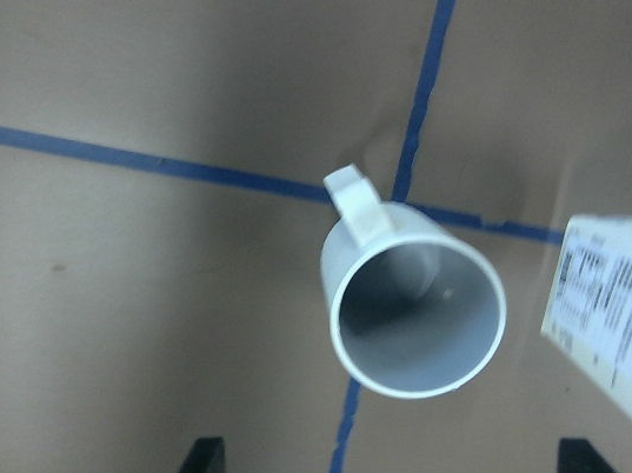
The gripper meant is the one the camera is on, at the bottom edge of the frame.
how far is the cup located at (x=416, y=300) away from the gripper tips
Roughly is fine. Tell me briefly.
9 inches from the fingertips.

